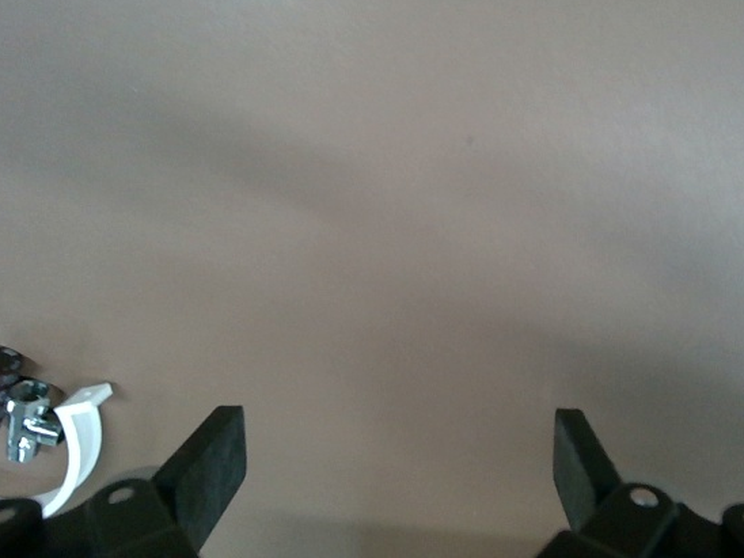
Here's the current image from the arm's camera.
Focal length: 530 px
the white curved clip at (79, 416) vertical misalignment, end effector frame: 7.7 cm down
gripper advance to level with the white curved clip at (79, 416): 18.8 cm
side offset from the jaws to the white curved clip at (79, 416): 23.3 cm left
